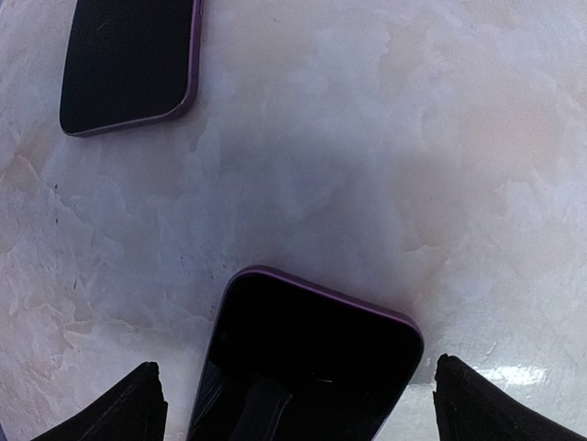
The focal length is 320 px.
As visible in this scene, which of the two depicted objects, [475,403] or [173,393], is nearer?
[475,403]

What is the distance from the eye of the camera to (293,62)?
0.352 feet

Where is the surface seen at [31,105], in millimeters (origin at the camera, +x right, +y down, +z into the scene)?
(-142, -62, 127)

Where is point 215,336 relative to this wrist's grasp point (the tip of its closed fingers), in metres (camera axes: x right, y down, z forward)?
(-0.029, -0.010, 0.013)

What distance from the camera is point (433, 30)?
99 mm

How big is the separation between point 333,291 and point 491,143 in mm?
78

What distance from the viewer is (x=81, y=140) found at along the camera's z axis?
0.122m

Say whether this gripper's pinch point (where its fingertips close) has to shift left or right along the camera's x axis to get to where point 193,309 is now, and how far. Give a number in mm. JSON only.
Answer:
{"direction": "left", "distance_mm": 40}

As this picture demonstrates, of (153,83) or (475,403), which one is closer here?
(475,403)

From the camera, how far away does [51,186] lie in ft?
0.415

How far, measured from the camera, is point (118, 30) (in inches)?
4.18

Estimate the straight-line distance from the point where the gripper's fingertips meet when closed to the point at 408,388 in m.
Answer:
0.048

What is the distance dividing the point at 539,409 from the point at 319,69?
0.176m

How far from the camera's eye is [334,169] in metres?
0.108

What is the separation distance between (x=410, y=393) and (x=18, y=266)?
207 mm

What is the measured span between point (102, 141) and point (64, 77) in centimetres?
3.9

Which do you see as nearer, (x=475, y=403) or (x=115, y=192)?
(x=475, y=403)

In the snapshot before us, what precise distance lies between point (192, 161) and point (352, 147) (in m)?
0.058

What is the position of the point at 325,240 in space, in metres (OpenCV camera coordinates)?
(0.010, 0.007, 0.110)

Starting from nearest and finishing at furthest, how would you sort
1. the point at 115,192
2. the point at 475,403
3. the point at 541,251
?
the point at 475,403
the point at 541,251
the point at 115,192

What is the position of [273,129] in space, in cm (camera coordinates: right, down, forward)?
(-0.7, -3.2, 11.0)

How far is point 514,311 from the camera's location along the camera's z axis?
102mm

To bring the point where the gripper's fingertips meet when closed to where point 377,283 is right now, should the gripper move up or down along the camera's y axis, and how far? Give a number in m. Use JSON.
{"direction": "up", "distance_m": 0.029}

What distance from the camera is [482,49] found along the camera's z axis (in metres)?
0.097

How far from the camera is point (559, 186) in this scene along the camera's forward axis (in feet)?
0.316

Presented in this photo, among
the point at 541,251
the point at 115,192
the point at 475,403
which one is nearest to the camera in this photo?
the point at 475,403
